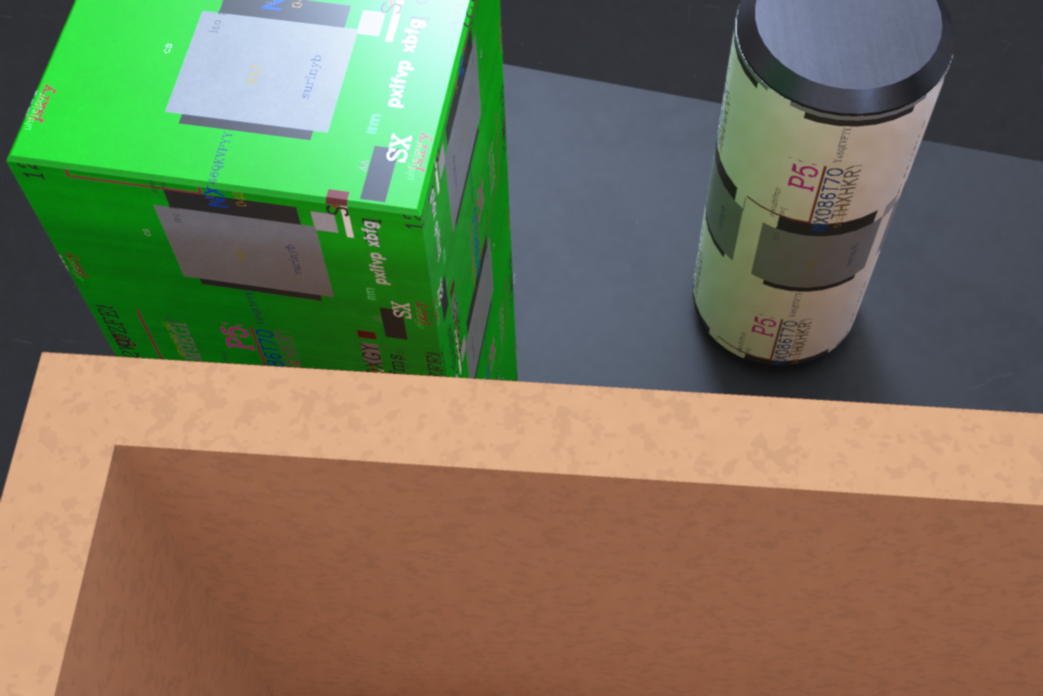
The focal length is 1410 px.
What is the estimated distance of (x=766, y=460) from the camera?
0.191 m

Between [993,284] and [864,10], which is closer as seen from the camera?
[864,10]

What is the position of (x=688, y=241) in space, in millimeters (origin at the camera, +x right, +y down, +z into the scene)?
(56, -36, 471)

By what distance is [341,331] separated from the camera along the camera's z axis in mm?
266

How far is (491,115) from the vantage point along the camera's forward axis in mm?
290

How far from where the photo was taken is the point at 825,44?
337 millimetres

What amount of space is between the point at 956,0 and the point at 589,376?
141.3 cm

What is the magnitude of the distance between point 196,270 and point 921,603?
0.452 feet

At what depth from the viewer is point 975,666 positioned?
0.250 m

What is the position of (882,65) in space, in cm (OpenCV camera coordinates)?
(8.6, -6.7, 33.4)

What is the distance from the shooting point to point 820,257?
38.7 centimetres

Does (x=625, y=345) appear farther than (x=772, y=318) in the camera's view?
Yes

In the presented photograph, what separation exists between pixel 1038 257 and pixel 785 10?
0.170 m

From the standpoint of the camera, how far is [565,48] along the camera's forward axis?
5.486 feet

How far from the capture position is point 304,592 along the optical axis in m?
0.244

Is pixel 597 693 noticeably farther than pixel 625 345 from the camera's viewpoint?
No

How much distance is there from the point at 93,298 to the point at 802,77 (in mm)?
170

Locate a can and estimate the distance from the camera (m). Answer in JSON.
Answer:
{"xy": [811, 166], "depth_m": 0.352}
